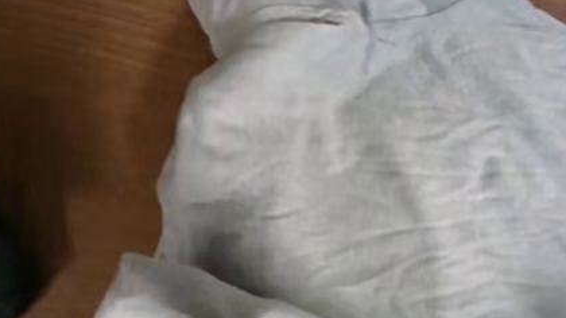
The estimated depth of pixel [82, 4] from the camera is 0.230 m.
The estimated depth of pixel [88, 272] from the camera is 0.211 m.
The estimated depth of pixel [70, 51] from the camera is 0.225 m.
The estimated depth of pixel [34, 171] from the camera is 0.211 m.
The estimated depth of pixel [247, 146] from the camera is 0.222 m.
